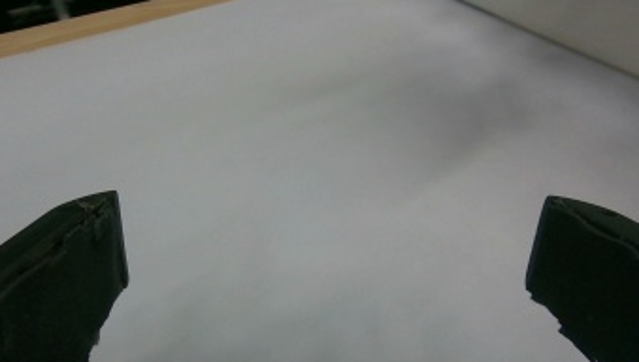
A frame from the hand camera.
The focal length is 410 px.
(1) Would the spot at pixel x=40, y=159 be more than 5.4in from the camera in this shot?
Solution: Yes.
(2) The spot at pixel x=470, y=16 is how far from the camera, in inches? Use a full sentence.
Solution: From where the picture was taken, the spot at pixel x=470, y=16 is about 16.3in away.
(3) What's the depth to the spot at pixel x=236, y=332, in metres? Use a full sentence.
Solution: The camera sees the spot at pixel x=236, y=332 at a depth of 0.167m.
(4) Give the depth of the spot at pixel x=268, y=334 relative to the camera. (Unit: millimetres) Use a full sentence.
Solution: The estimated depth of the spot at pixel x=268, y=334 from the camera is 168mm.
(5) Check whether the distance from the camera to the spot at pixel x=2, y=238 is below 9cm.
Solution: No.
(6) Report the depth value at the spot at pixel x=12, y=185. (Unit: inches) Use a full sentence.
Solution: The spot at pixel x=12, y=185 has a depth from the camera of 8.5in.
